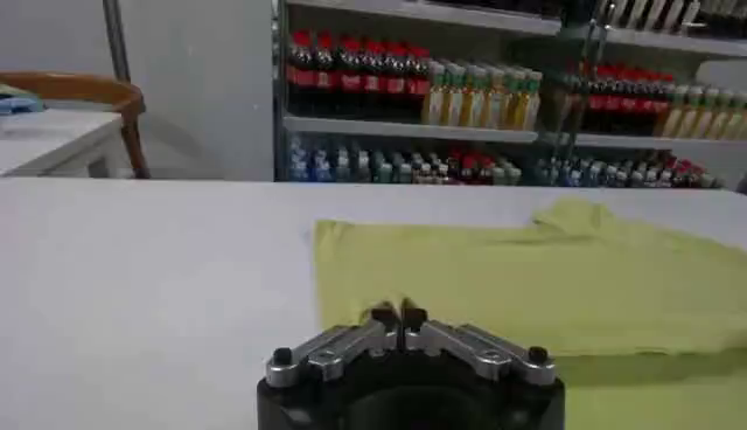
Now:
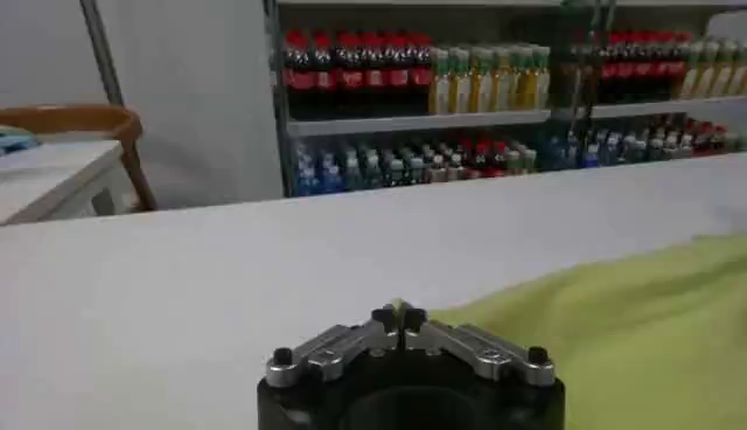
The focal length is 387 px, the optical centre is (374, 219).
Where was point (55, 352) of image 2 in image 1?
[40, 281]
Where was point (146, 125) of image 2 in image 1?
[148, 105]
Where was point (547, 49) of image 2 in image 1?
[540, 75]
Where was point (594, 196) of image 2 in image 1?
[542, 210]
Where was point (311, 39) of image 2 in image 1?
[316, 39]
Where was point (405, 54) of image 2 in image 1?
[404, 64]
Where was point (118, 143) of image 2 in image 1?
[120, 116]
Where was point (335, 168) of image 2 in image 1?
[326, 165]
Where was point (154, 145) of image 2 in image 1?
[153, 125]
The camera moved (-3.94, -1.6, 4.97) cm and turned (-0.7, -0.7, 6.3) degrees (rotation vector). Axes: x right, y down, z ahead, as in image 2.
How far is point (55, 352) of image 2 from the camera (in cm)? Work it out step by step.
Match in image 1: (40, 281)
Lens distortion: small
With the camera's turn undone = (40, 281) rotated by (0.7, 0.7, -6.3) degrees = (57, 311)
Parallax in y = 311 - 352 = -41 px
Pixels from centre = 311 - 219 = 92 px
Depth = (focal length * move down - pixels from centre * move ahead) / parallax = (387 * (-1.6) - 92 * 4.97) / (-41) = (-619.2 - 457.24) / (-41) = -1076.44 / (-41) = 26.3 cm
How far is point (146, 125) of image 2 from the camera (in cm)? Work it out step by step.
Match in image 1: (148, 105)
Lens distortion: small
With the camera's turn undone = (148, 105) rotated by (0.7, 0.7, -6.3) degrees = (142, 126)
Parallax in x = 142 - 146 = -4 px, too small to triangulate
Estimated depth: about 158.4 cm
